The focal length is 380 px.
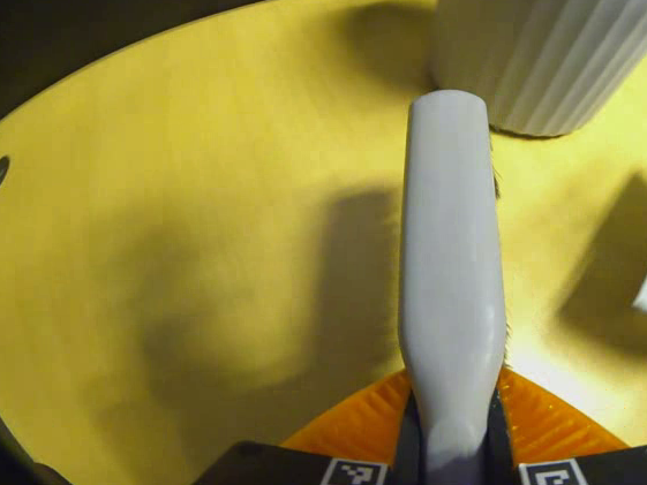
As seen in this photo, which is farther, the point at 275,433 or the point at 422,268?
the point at 275,433

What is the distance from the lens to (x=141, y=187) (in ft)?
0.81

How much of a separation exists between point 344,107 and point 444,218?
0.18 metres

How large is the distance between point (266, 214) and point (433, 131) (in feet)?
0.43

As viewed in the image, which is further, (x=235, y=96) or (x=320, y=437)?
(x=235, y=96)

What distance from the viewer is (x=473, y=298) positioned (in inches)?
3.78

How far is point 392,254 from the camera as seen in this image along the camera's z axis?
0.674ft

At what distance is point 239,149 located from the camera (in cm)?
25.0

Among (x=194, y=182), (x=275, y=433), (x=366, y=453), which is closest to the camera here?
(x=366, y=453)

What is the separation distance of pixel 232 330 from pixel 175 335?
39 mm

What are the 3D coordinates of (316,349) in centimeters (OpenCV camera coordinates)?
(-0.7, 6.4, 19.0)

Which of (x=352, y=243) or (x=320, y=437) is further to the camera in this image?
(x=352, y=243)

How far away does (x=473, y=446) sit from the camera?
80 mm

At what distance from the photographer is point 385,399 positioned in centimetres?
10.7

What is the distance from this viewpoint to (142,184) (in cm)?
24.7

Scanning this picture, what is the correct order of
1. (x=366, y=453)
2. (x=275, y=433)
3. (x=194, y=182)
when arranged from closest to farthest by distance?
(x=366, y=453), (x=275, y=433), (x=194, y=182)

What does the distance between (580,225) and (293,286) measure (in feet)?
0.60

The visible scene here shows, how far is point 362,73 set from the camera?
0.27 m

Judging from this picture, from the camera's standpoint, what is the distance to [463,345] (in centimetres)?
9.3

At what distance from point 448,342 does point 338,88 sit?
0.795 feet

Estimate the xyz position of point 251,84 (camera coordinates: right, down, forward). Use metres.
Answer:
(-0.069, -0.142, 0.279)

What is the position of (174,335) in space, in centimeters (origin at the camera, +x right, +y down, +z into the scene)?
(-9.3, 6.3, 20.3)
